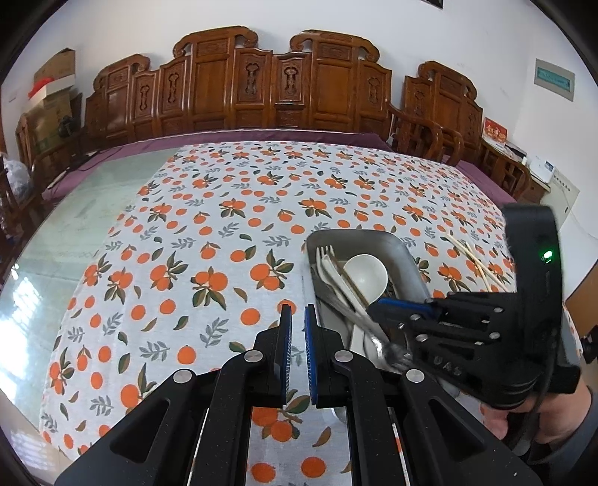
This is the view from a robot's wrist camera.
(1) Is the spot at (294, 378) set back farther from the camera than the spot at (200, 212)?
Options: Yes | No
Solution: No
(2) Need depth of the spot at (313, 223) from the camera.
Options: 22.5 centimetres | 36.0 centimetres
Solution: 36.0 centimetres
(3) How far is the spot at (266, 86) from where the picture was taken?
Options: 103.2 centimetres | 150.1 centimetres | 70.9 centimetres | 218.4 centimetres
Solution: 103.2 centimetres
